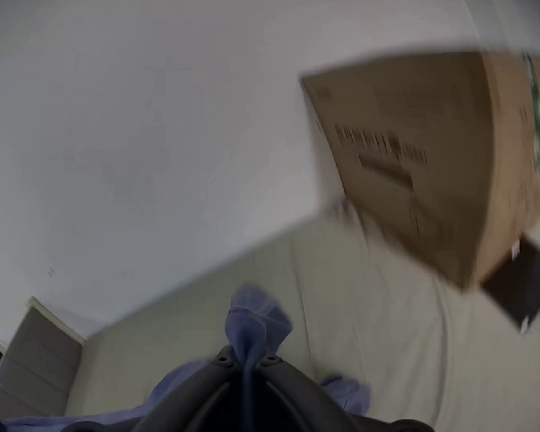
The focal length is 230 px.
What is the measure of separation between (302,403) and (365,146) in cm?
62.6

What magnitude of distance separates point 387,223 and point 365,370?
0.438m

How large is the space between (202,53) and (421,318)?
88.5 cm

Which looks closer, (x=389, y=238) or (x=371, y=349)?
(x=371, y=349)

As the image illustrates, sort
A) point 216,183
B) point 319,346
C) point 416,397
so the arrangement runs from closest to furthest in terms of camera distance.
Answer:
point 416,397, point 319,346, point 216,183

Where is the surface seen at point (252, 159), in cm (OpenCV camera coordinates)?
(-5.5, -18.8, 75.4)

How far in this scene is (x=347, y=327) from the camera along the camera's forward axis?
1.446ft

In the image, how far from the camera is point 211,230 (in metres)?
0.812

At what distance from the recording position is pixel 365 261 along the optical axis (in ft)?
1.892

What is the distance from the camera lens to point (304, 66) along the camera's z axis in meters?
0.666

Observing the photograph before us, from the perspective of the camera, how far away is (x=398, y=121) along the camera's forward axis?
0.404 m

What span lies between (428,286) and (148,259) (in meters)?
0.910

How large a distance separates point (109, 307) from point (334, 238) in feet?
3.277

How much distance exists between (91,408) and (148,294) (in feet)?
1.771

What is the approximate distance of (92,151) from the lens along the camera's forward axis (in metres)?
0.578

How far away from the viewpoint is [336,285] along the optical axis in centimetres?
55.0

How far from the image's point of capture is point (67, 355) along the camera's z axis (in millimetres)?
662

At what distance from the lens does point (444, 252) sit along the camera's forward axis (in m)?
0.423

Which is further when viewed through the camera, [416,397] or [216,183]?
[216,183]

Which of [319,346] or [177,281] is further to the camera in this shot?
[177,281]

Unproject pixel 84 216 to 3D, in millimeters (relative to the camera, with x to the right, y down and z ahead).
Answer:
(-660, -26, 643)

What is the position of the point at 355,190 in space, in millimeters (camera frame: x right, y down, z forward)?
(298, -96, 776)

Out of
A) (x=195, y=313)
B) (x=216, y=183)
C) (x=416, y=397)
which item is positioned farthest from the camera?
(x=216, y=183)
